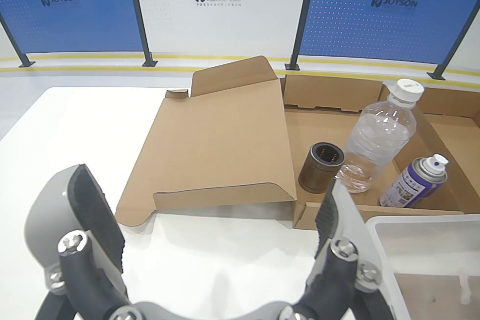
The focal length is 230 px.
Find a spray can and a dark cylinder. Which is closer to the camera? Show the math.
Spray can: at (415, 184), depth ≈ 29.1 cm
Dark cylinder: at (321, 167), depth ≈ 33.5 cm
Comparison: 29.1 < 33.5
Closer: spray can
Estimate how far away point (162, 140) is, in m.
0.456
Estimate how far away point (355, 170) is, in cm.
34.3
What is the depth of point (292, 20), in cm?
207.1
